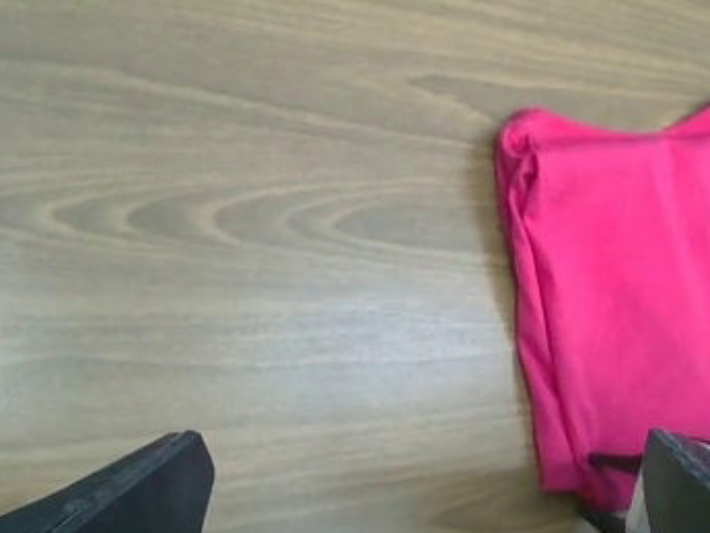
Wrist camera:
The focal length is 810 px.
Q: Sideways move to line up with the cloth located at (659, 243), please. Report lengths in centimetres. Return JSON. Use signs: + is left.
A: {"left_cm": -12.5}
